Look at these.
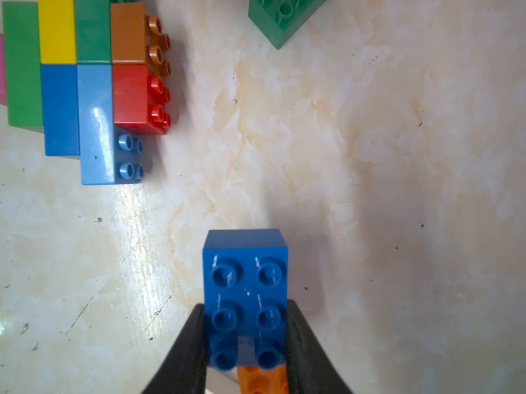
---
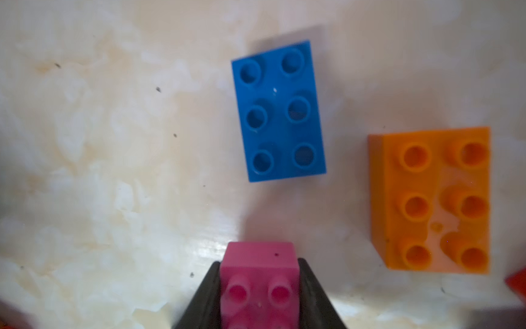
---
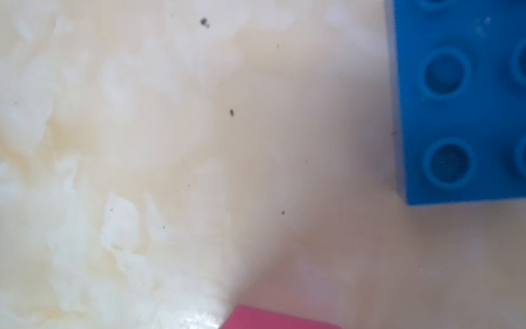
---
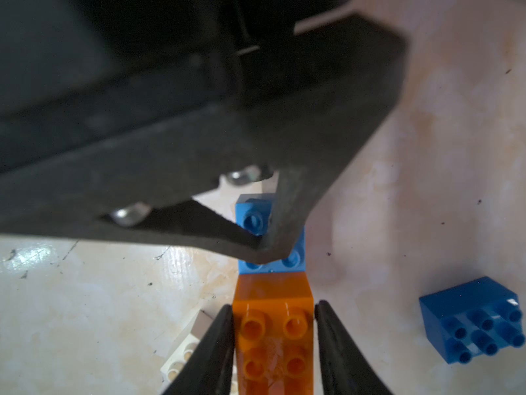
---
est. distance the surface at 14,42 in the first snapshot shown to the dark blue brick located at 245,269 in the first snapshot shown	6 inches
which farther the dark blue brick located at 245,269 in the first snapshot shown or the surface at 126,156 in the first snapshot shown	The surface at 126,156 in the first snapshot shown
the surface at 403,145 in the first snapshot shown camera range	7 inches
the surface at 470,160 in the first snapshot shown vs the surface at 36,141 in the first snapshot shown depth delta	2 inches
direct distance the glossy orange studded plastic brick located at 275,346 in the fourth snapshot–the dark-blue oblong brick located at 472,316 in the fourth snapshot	5 inches
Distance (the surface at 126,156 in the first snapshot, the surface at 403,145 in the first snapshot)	8 inches
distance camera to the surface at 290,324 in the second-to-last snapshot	4 inches
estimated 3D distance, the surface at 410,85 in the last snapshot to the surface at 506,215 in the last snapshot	4 inches
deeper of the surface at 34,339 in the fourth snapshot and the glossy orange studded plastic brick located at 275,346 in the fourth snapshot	The surface at 34,339 in the fourth snapshot
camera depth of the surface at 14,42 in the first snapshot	4 inches
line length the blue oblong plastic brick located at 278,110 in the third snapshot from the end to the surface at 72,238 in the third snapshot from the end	6 inches
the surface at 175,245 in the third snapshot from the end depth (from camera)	5 inches
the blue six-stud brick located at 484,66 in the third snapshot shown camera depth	3 inches
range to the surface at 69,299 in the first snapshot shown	6 inches
